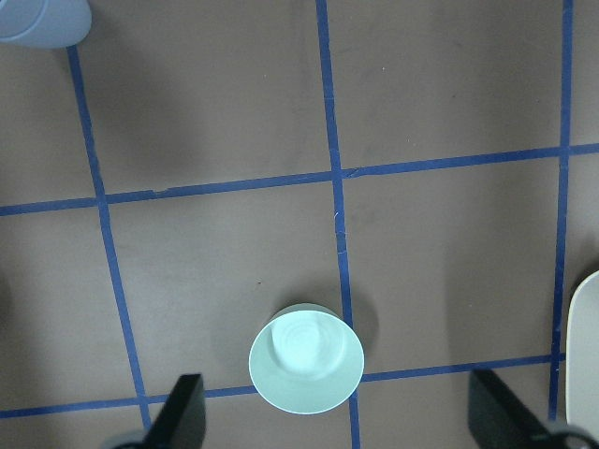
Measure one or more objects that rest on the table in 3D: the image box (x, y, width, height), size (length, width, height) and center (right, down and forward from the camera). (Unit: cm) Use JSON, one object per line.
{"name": "mint green cup", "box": [249, 303, 115, 111], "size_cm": [11.7, 11.2, 4.2], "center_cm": [1.0, 14.3, 47.2]}

